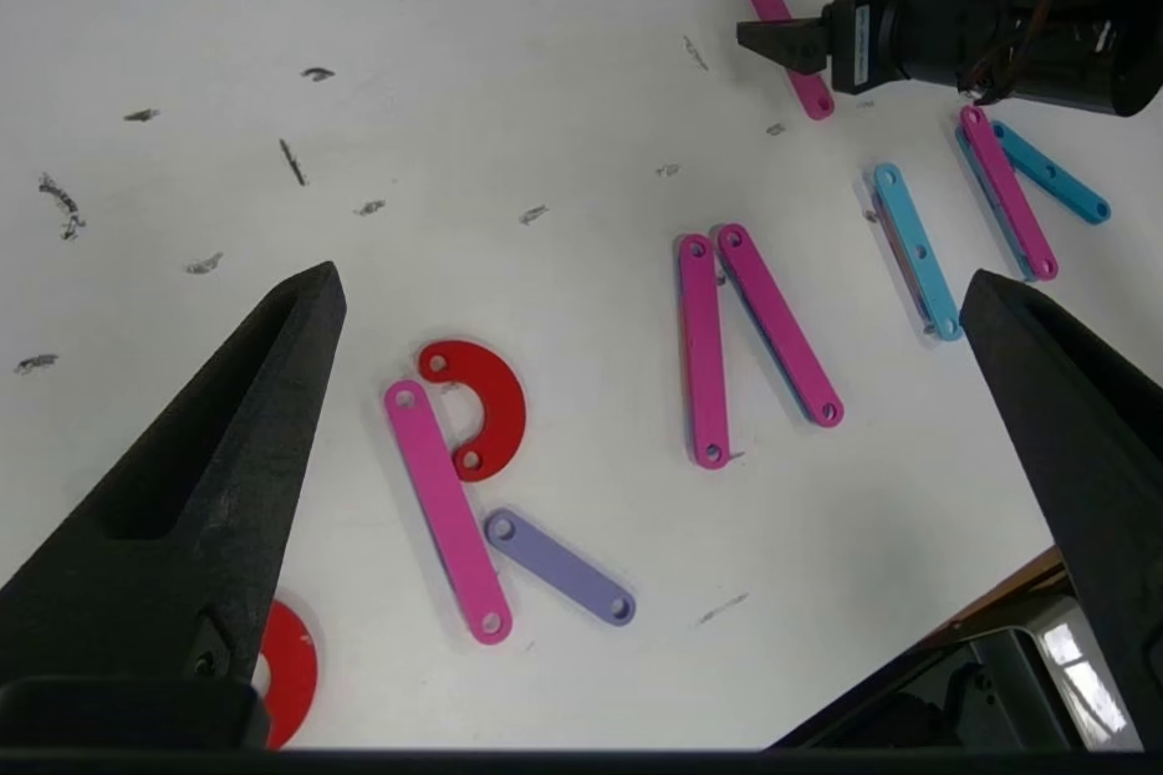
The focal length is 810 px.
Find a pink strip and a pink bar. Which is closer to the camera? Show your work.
Pink strip: at (440, 490), depth ≈ 37.8 cm
Pink bar: at (694, 256), depth ≈ 45.5 cm
Depths: 37.8 < 45.5
Closer: pink strip
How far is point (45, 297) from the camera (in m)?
0.351
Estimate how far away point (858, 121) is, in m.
0.524
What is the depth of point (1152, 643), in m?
0.081
